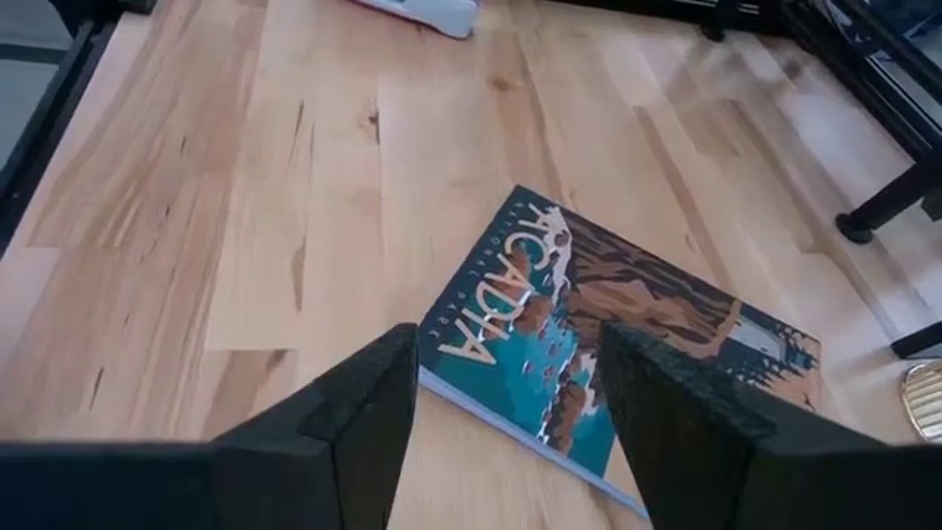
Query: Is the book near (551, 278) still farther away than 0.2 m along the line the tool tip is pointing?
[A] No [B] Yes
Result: A
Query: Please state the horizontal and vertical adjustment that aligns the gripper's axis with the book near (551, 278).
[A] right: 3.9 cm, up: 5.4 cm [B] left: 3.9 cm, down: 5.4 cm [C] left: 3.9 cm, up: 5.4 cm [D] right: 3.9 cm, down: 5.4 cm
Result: D
